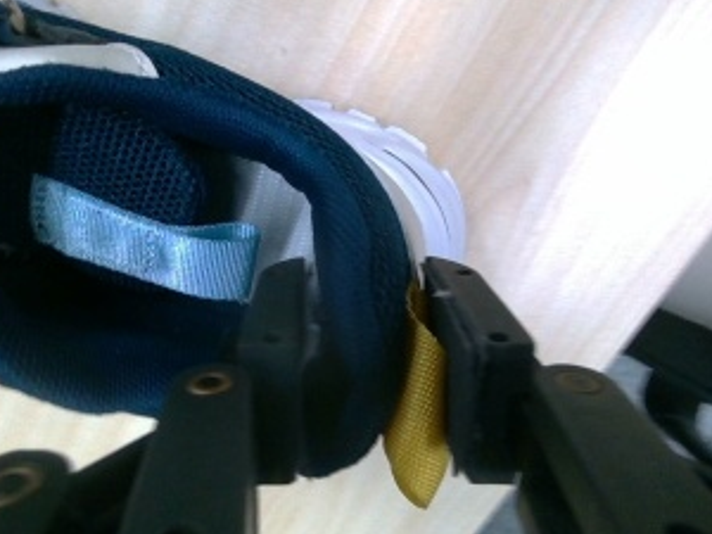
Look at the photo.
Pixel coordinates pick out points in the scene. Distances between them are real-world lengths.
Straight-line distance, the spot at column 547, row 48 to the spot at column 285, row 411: 15.3 cm.
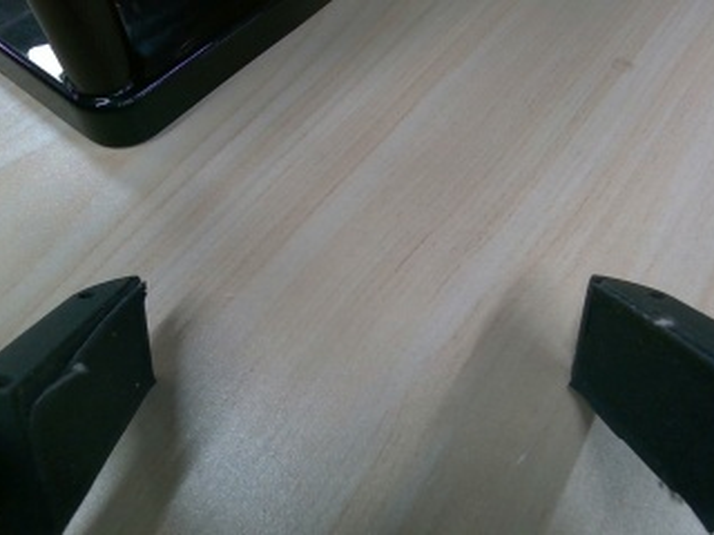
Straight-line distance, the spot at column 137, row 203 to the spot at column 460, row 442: 9.3 cm.
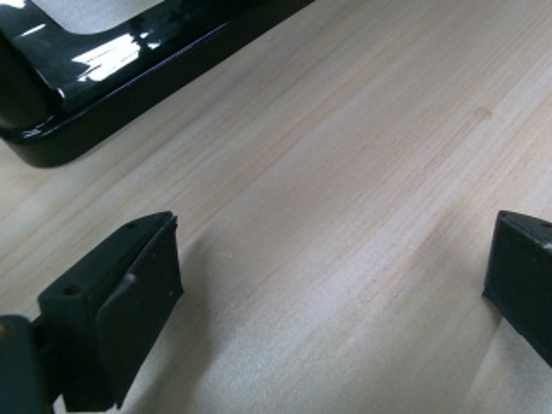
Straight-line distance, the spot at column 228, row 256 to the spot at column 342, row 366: 4.3 cm.
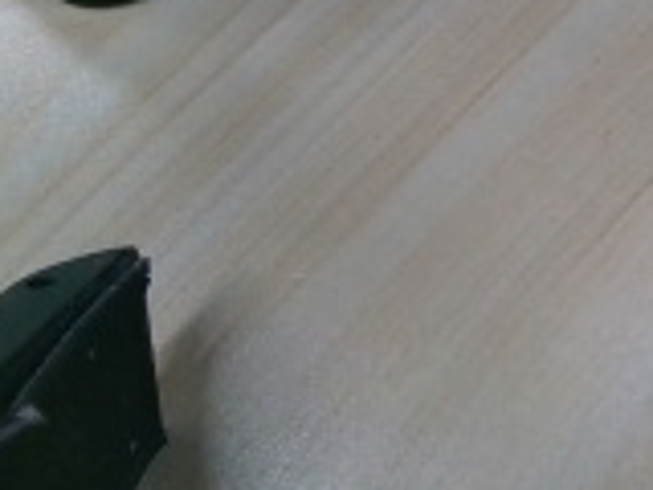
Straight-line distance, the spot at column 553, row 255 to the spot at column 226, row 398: 4.3 cm.
